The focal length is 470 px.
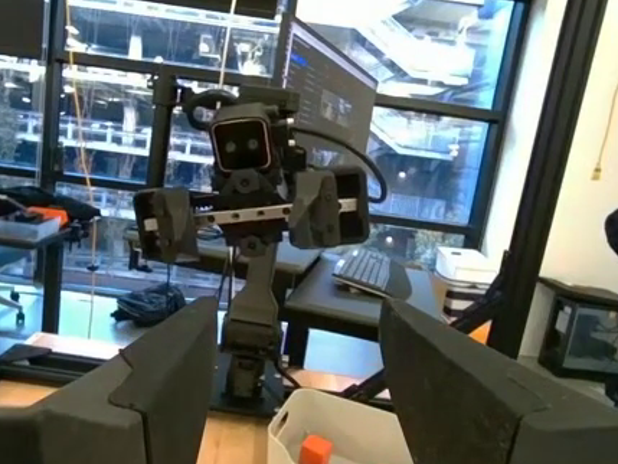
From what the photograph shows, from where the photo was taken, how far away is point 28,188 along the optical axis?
2178 mm

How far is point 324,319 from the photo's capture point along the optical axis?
1058mm

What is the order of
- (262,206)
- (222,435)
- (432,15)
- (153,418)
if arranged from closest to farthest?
(153,418), (262,206), (222,435), (432,15)

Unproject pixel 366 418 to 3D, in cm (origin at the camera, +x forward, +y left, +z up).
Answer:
(61.0, -7.3, -24.2)

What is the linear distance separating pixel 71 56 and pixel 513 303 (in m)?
3.510

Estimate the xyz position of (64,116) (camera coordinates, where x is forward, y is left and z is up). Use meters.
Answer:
(3.279, 1.820, 0.863)

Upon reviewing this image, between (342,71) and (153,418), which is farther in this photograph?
(342,71)

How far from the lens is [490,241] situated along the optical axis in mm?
3564

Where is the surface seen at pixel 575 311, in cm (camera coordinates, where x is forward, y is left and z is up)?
(325.3, -174.1, -52.9)

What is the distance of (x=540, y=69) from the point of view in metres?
3.203

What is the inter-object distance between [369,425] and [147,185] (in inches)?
33.64

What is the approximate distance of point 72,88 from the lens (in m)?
3.252

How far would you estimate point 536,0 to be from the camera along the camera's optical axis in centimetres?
330.3

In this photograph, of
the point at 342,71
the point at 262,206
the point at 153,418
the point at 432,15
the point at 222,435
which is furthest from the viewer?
the point at 432,15

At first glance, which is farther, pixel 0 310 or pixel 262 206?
pixel 0 310

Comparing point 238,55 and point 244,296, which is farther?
point 238,55

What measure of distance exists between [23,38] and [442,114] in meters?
3.063

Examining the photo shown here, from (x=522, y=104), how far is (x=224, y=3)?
2.179 m

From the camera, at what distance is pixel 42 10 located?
3.075 m

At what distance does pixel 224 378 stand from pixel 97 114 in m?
3.156

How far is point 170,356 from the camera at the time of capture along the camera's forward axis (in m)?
0.071

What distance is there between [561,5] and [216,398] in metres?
3.367

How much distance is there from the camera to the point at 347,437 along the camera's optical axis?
0.615 meters
